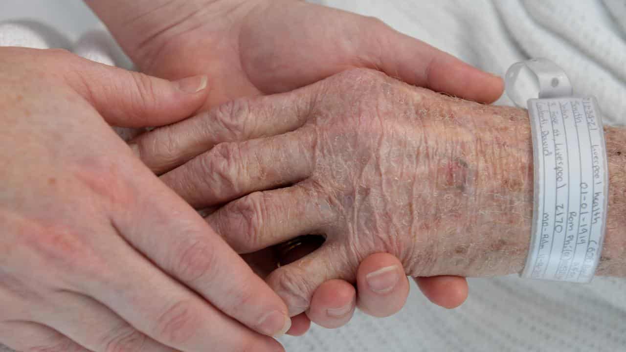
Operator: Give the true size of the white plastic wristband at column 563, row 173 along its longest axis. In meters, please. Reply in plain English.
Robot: Best guess, 0.080 m.
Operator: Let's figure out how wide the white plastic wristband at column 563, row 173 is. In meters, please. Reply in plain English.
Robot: roughly 0.026 m
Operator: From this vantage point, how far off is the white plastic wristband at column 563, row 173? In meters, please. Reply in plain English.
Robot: I'd estimate 0.277 m.
